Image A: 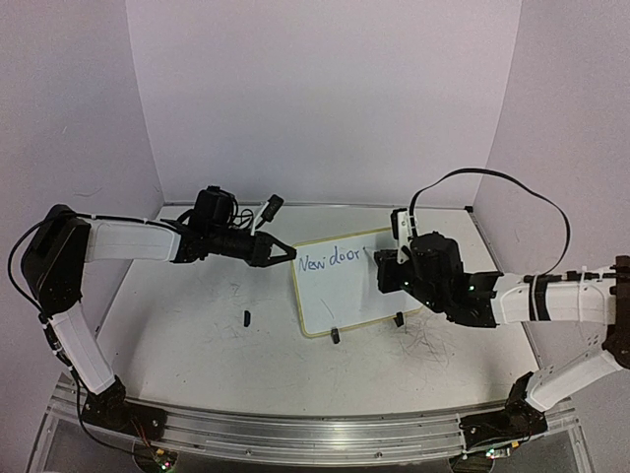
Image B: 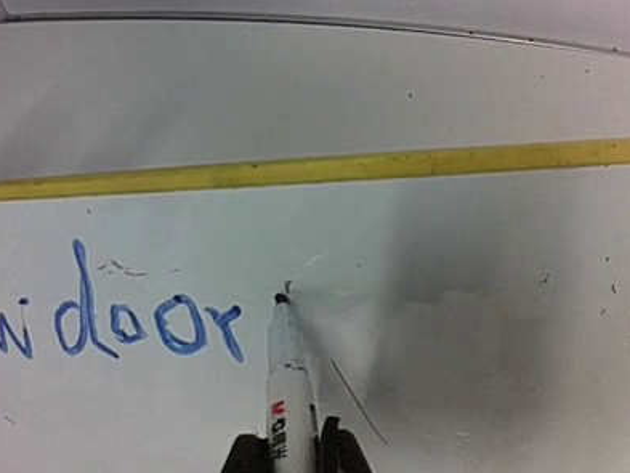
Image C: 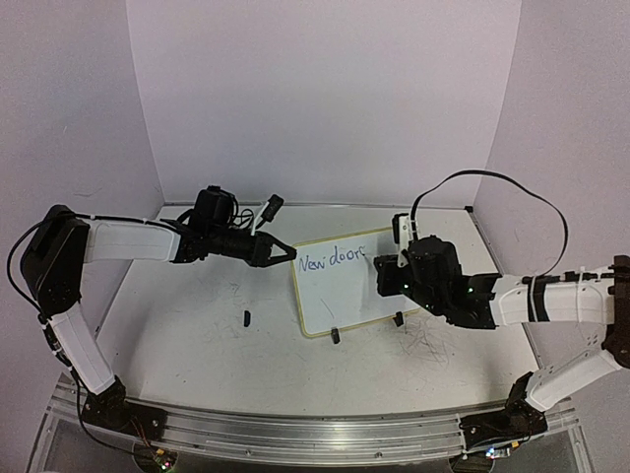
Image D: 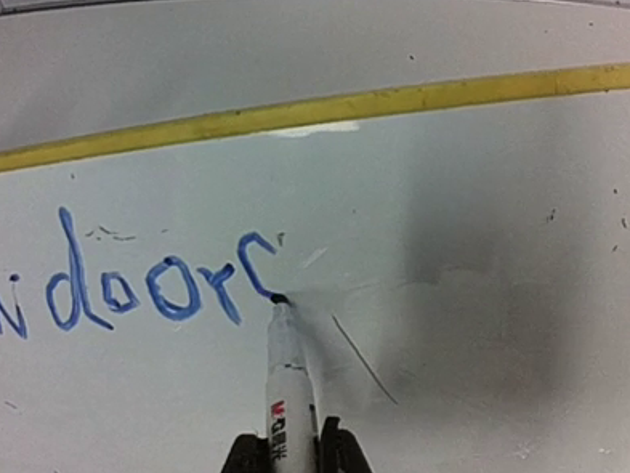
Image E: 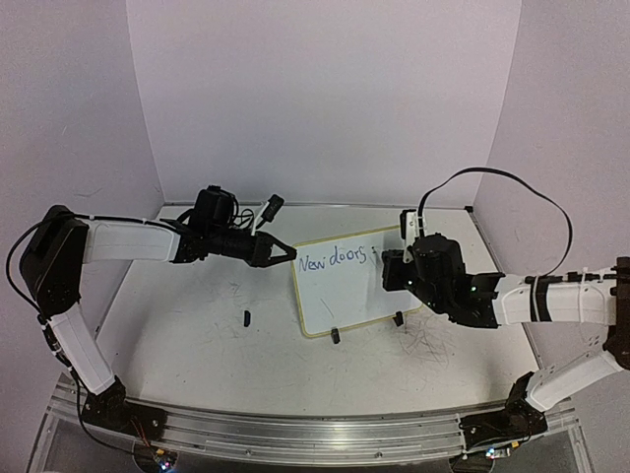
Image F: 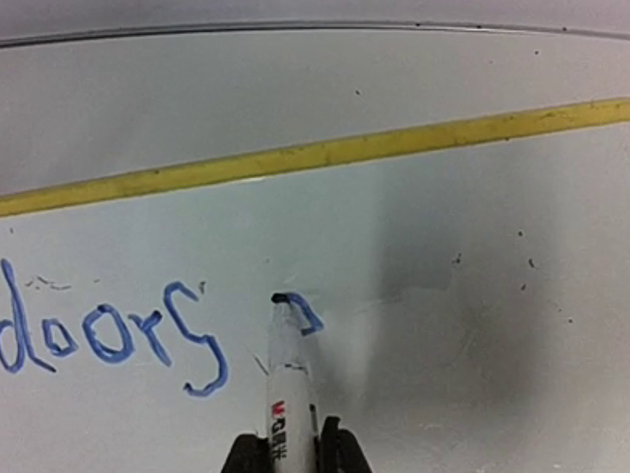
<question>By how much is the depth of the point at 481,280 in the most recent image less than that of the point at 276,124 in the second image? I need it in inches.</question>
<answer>12.5 in</answer>
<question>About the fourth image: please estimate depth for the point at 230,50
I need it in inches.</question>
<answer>19.5 in</answer>
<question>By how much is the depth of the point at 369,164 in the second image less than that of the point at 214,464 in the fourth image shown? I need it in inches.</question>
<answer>1.7 in</answer>
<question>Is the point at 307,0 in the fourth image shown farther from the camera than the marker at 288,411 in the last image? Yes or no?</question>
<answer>yes</answer>
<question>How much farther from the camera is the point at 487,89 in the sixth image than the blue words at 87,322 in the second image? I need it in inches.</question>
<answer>10.7 in</answer>
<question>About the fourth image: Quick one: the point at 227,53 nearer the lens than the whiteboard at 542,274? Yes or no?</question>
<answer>no</answer>
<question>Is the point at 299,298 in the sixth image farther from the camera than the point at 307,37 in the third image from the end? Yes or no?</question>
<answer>no</answer>
